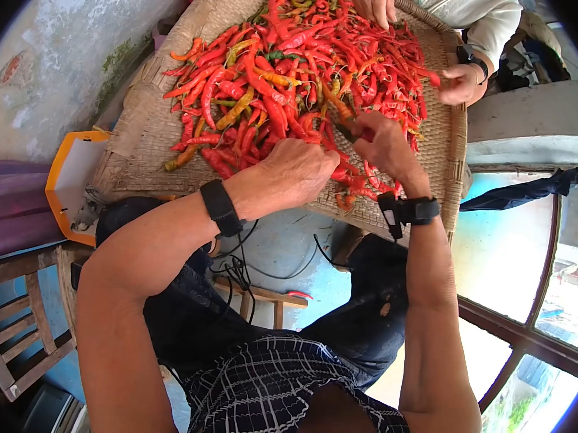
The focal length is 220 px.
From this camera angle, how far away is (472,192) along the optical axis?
0.815 metres

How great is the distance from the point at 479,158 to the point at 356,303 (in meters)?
0.947

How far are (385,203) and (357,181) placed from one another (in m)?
0.072

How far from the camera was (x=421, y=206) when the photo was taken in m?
0.247

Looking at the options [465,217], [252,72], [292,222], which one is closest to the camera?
[252,72]

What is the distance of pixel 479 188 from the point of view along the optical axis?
2.573 ft

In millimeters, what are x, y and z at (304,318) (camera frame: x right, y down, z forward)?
(56, 370, 748)

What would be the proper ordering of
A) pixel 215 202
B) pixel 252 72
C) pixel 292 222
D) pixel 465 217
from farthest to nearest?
pixel 465 217 → pixel 292 222 → pixel 252 72 → pixel 215 202

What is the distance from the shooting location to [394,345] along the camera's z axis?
323mm

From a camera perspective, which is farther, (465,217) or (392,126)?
(465,217)

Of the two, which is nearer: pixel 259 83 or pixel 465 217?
pixel 259 83

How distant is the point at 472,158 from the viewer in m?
0.765

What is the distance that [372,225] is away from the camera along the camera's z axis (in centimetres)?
36.9

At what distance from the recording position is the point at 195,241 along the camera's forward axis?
0.624 feet

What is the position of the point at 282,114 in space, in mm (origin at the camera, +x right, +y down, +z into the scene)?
(-9, -147, 295)

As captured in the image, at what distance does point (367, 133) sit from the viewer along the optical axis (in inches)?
12.72

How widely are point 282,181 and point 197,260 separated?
0.173 metres

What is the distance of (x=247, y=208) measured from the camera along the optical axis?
0.672 feet

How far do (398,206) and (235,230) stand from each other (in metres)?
0.227

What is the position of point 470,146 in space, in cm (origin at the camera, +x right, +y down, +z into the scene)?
(84.1, -32.9, 73.7)

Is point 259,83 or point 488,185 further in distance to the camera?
point 488,185

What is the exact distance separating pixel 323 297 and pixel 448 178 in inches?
22.54

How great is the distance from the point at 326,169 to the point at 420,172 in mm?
138
